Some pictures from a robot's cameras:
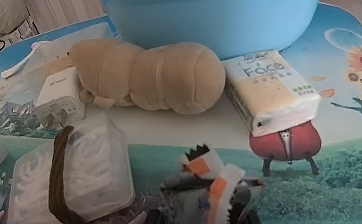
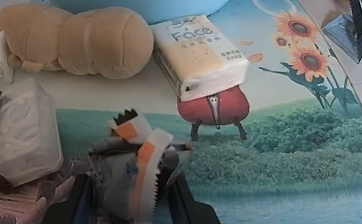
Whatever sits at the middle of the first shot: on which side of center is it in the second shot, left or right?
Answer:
left
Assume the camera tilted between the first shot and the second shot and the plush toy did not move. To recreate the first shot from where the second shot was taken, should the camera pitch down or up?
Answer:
up
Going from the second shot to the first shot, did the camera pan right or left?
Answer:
left
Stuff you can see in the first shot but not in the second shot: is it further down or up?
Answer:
up
